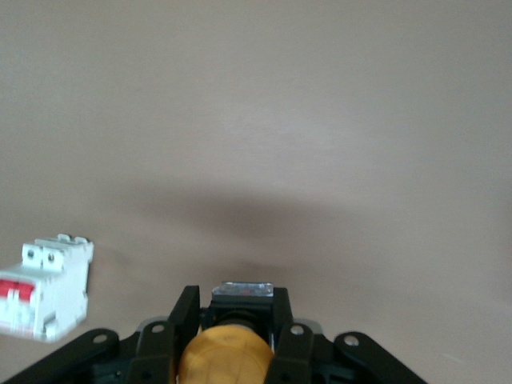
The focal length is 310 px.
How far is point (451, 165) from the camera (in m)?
0.270
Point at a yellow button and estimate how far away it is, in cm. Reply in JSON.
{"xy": [225, 355], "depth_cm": 11.5}
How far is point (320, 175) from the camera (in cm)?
27.7
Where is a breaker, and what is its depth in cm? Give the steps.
Location: (44, 292)
Endpoints: (38, 340), (49, 239)
Apparent size = √((49 − 38)² + (340 − 239)²) = 102 px
True size ≈ 8.1 cm
Distance = focal length × true size / apparent size = 310 × 8.1 / 102 = 24.6 cm
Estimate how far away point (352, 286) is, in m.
0.283
